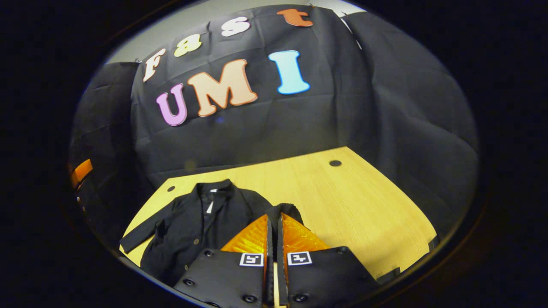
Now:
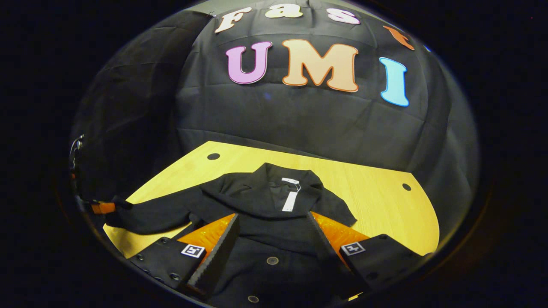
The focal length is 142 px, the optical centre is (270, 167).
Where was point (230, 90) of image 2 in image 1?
[170, 133]
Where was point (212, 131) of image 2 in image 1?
[171, 170]
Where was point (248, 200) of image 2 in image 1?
[187, 210]
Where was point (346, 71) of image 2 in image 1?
[241, 85]
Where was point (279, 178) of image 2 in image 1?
[209, 191]
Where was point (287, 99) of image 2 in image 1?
[209, 127]
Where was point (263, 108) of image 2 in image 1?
[195, 140]
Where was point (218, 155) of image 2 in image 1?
[174, 187]
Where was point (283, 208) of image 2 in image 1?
[207, 210]
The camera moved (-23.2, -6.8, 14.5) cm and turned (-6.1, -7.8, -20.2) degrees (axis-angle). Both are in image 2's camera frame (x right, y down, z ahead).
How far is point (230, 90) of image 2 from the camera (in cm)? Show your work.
Match in image 1: (170, 133)
Lens distortion: too large to triangulate
Depth by eye ≈ 68.4 cm
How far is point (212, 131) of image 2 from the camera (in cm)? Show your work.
Match in image 1: (171, 170)
Lens distortion: too large to triangulate
Depth by eye ≈ 87.9 cm
